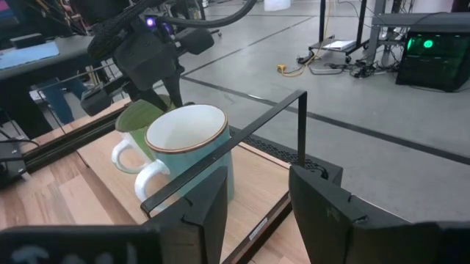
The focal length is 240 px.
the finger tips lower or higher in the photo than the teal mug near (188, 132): lower
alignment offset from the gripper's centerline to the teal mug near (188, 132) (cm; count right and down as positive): (-7, 4)
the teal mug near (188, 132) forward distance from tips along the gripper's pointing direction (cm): 17
